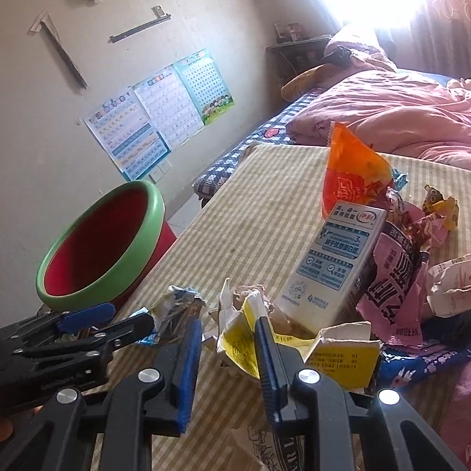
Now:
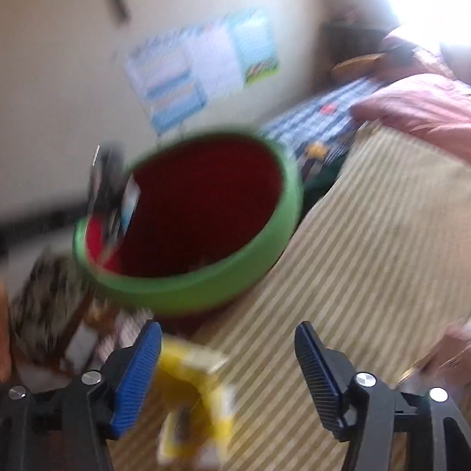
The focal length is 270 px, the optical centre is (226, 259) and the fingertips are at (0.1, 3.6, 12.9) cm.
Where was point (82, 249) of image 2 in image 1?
[41, 287]
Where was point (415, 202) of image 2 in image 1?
[267, 199]
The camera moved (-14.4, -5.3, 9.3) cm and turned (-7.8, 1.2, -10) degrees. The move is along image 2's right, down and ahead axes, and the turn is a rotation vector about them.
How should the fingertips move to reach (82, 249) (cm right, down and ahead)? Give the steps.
In image 1: (41, 287)
Lens distortion: too large to triangulate
Estimated depth ≈ 24.3 cm
Right of the camera ≈ -14.5 cm
Down from the camera ≈ -1.0 cm
Offset = (right, down, depth) - fingertips = (-14.5, -1.0, 24.3) - (0.1, 3.6, 12.9) = (-14.6, -4.6, 11.4) cm
Between the fingers? no
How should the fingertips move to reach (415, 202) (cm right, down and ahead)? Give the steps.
In image 1: (267, 199)
Lens distortion: too large to triangulate
Estimated depth ≈ 23.8 cm
Right of the camera ≈ 20.7 cm
Down from the camera ≈ -6.2 cm
Offset = (right, down, depth) - fingertips = (20.7, -6.2, 23.8) - (0.1, 3.6, 12.9) = (20.6, -9.8, 10.9) cm
Between the fingers? no
